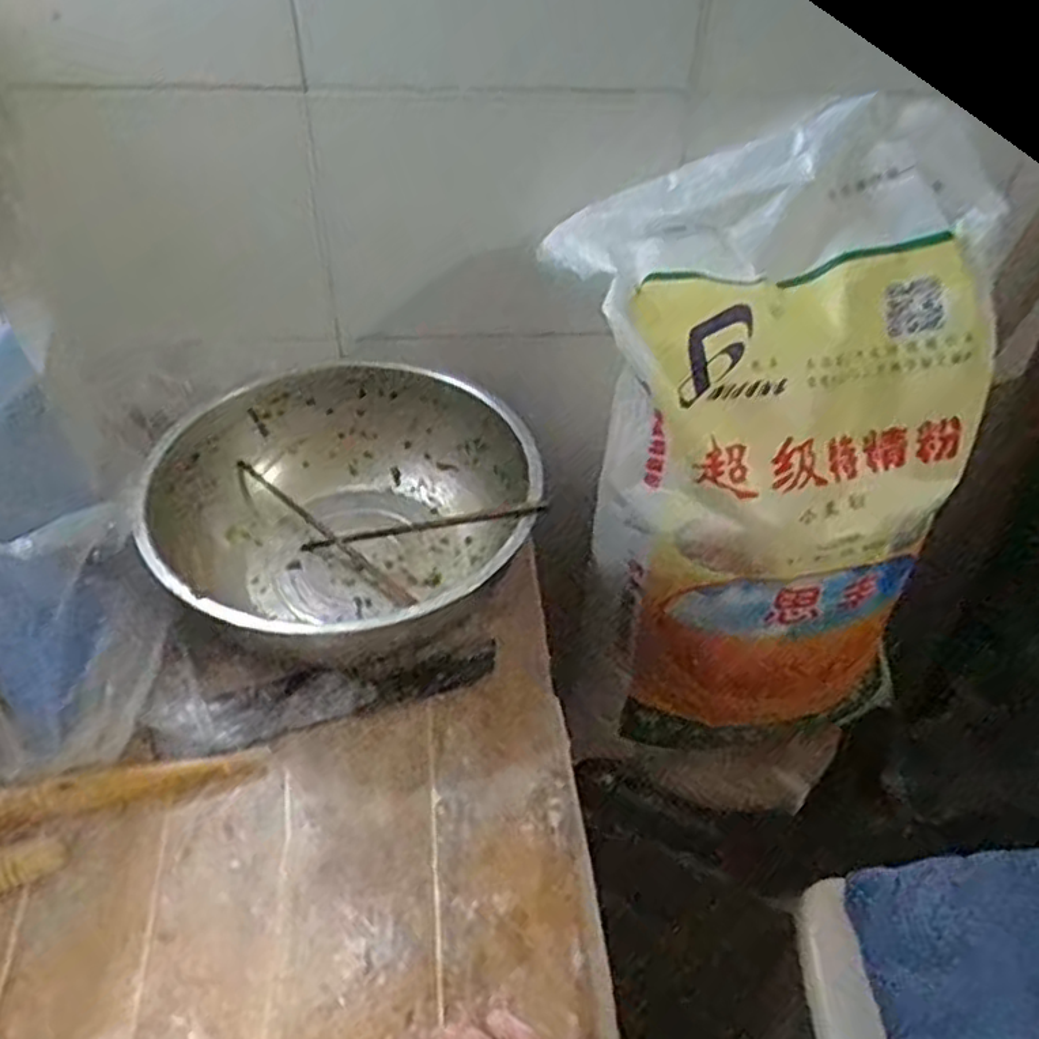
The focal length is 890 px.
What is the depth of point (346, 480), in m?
0.691
